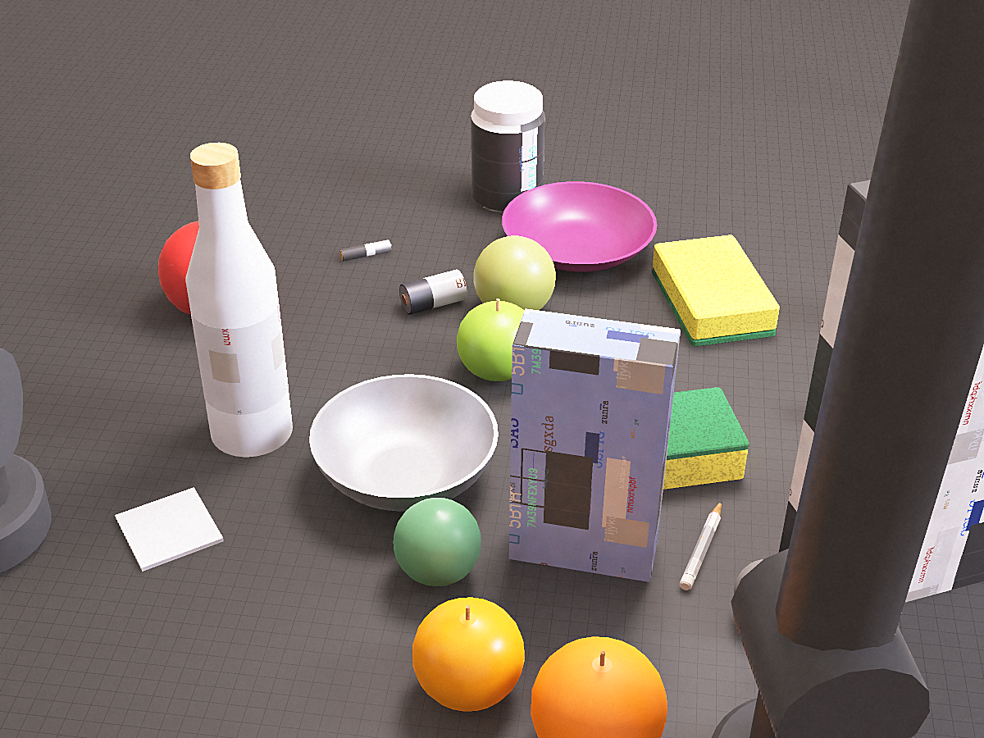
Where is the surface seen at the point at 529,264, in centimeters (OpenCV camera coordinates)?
(2.9, -8.2, 108.7)

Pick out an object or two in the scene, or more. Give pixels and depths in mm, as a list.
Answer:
- bottle [235,314]: 917 mm
- ball [437,542]: 860 mm

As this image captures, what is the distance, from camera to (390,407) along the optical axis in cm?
100.9

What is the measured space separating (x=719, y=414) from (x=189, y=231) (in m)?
0.441

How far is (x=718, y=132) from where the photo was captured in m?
1.379

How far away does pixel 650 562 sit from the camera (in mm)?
888

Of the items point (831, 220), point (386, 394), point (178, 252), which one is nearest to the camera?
point (386, 394)

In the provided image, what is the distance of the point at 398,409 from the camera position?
101.0cm

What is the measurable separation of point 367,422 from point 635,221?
0.348m

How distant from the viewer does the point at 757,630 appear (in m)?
0.688

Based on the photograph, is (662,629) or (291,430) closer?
(662,629)

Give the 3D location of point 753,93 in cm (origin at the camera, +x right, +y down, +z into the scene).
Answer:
(27.5, -28.8, 144.5)

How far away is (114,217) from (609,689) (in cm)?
71.7

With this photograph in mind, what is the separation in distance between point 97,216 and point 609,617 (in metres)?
0.645

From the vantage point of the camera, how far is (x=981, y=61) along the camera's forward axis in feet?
1.529

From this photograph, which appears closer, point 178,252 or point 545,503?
point 545,503

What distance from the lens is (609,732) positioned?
0.740 metres

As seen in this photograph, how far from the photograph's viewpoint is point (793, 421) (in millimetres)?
1028
